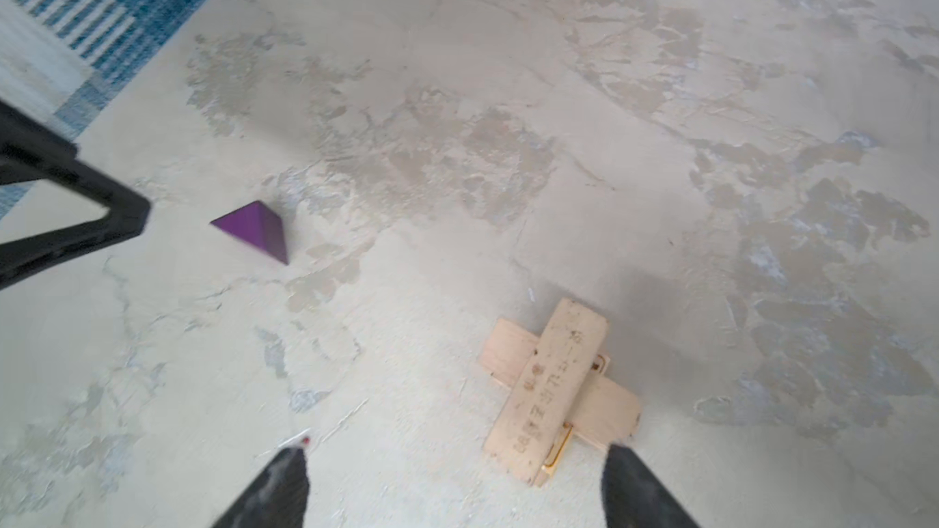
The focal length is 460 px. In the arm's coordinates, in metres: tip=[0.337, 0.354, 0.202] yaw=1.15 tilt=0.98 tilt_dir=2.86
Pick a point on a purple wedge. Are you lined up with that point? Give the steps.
Purple wedge: at (253, 231)
Where the gripper would land, going straight down: (519, 485)
Offset right in the image ~ -0.173 m
Offset up in the image ~ 0.147 m
Image right, in the arm's axes = (cos(yaw), sin(yaw)) = (cos(1.15), sin(1.15)) = (0.408, 0.913)
Image up, in the arm's axes = (-sin(yaw), cos(yaw)) = (-0.913, 0.408)
Move = offset right * image right + offset up * image up = -0.173 * (0.408, 0.913) + 0.147 * (-0.913, 0.408) = (-0.205, -0.098) m
Goal = tip + move = (0.337, 0.354) + (-0.205, -0.098) = (0.132, 0.256) m
Length of the move = sqrt((-0.205)**2 + (-0.098)**2) = 0.227 m
Lined up (within 0.02 m)? 0.227 >= 0.02, so no
